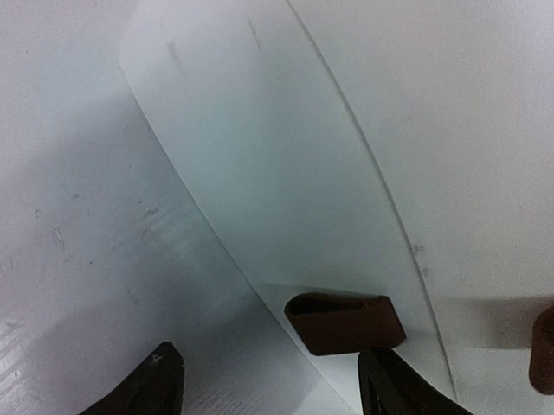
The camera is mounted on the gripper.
the spot at (222,25) further from lens than the spot at (185,217) -> No.
the spot at (151,125) further from lens than the spot at (26,168) -> Yes.
the spot at (248,288) further from lens than the spot at (267,106) -> Yes.
In this photo, does the spot at (28,115) lie less than 53 millimetres from the point the shot was taken from? -> No.
Could you work out the distance between the spot at (151,125) and the spot at (28,115)? -> 46 millimetres.
